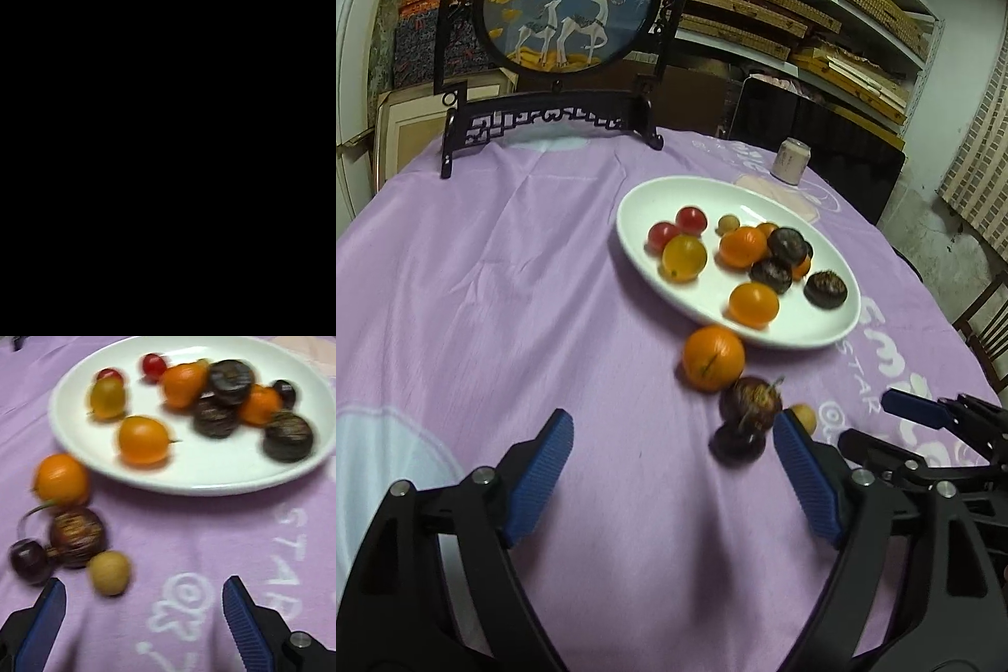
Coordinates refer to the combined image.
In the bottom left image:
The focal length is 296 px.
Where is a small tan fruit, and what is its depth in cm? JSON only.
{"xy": [109, 573], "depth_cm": 15.2}
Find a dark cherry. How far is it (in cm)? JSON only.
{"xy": [31, 561], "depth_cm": 15.8}
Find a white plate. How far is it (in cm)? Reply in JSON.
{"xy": [332, 434], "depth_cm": 18.2}
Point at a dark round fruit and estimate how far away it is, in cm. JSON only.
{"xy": [77, 537], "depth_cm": 16.9}
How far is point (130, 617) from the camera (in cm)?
15.5
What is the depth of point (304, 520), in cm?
17.9
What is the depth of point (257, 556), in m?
0.168
